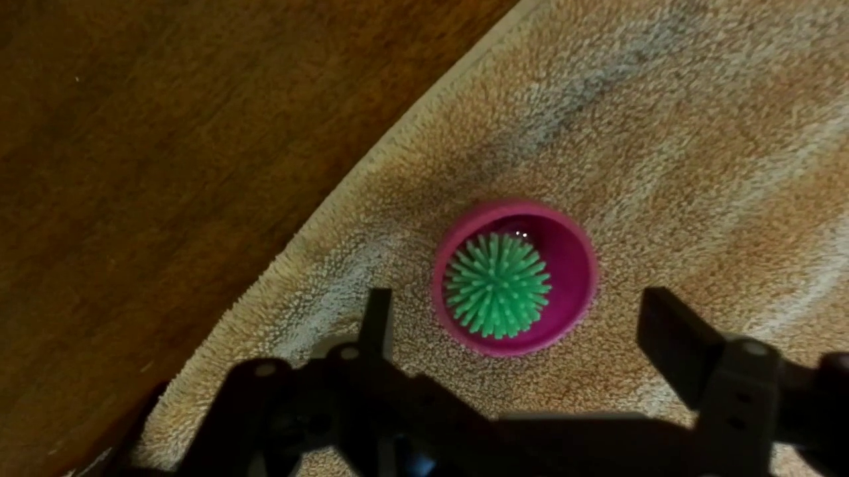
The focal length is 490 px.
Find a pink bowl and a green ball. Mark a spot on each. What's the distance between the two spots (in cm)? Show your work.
Pink bowl: at (571, 282), depth: about 17.7 cm
Green ball: at (499, 286), depth: about 16.7 cm
Gap across the image: about 2.7 cm
Depth gap = 17.7 - 16.7 = 1.0 cm
Total distance = sqrt(gap across the image^2 + depth gap^2) = sqrt(2.7^2 + 1.0^2) = 2.9 cm
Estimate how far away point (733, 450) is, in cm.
7.6
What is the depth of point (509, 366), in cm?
22.6
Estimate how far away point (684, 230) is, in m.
0.204
